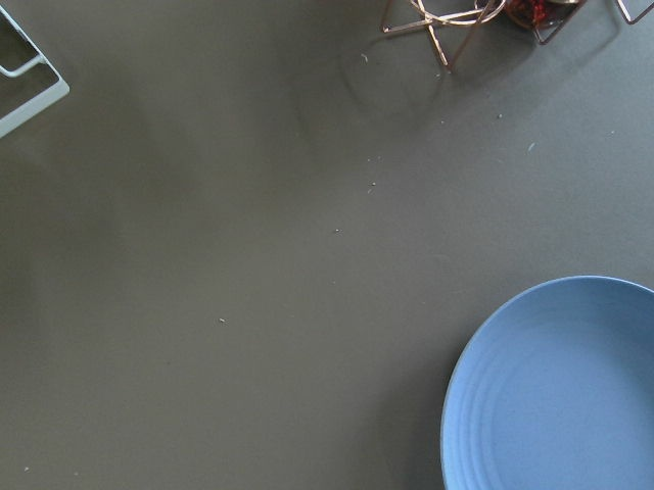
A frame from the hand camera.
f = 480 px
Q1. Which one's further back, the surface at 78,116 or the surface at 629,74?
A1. surface at 629,74

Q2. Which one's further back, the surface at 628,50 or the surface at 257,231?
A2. surface at 628,50

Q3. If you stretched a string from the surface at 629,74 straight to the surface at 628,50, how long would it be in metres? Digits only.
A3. 0.022

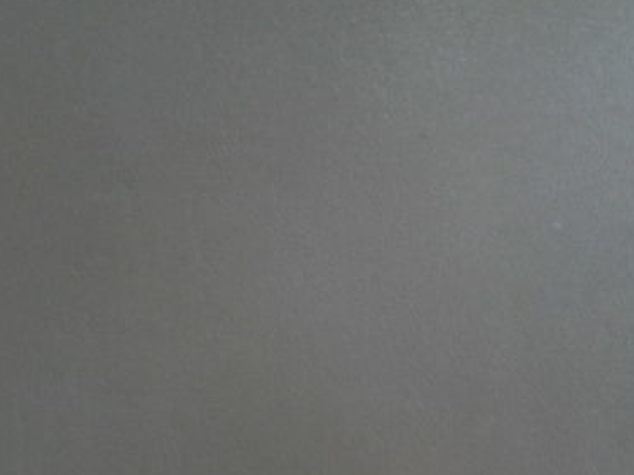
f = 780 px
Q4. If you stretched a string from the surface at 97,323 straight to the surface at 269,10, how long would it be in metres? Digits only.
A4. 0.081

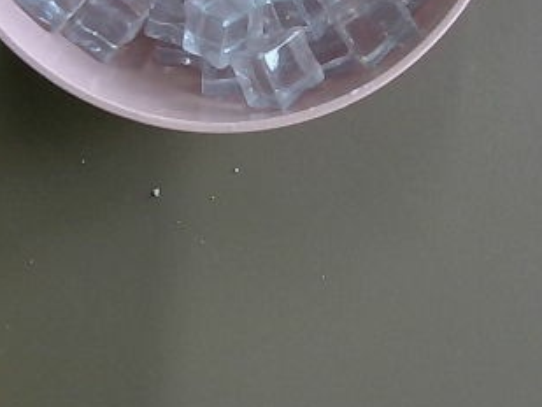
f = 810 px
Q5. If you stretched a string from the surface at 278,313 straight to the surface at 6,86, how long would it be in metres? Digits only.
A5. 0.160

